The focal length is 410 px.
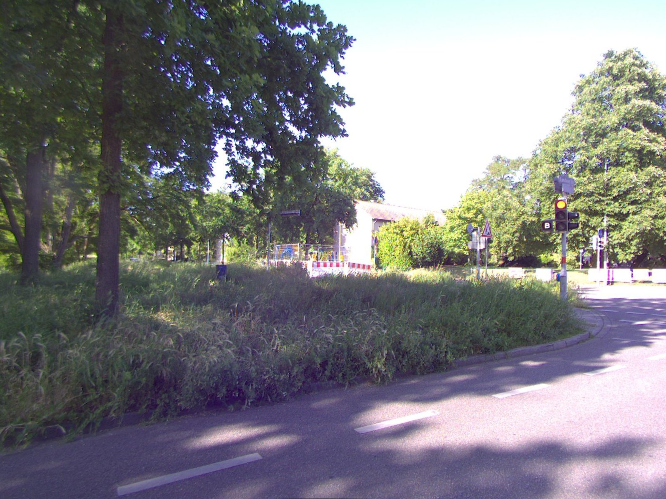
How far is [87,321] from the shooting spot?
5.37m

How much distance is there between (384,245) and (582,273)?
20916mm

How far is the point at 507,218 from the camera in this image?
32327 mm

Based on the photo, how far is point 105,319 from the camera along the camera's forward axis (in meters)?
5.18

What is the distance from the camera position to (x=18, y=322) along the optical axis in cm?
450

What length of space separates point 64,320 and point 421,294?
643cm

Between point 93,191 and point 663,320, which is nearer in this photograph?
point 93,191

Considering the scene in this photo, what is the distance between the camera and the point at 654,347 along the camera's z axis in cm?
722

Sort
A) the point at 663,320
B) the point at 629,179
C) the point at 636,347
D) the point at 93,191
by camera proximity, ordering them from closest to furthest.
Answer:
1. the point at 93,191
2. the point at 636,347
3. the point at 663,320
4. the point at 629,179

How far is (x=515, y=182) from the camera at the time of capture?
55.3 m

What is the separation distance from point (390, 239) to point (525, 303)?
39846 millimetres

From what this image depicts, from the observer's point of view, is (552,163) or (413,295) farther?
(552,163)

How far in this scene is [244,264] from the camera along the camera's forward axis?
1660 centimetres

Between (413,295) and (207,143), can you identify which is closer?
(207,143)

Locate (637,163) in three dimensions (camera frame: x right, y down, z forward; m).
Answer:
(20.73, -5.63, 28.33)

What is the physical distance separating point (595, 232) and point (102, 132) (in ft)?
100

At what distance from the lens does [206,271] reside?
17554mm

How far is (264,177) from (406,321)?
143 inches

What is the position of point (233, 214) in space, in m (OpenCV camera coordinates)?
(-9.52, -3.17, 38.89)

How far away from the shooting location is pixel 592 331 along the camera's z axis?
29.9 ft

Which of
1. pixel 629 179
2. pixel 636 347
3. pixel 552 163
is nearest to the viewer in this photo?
pixel 636 347

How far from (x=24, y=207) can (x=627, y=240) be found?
3416 centimetres

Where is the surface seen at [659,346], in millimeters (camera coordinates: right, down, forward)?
(5808, 1661, 7388)
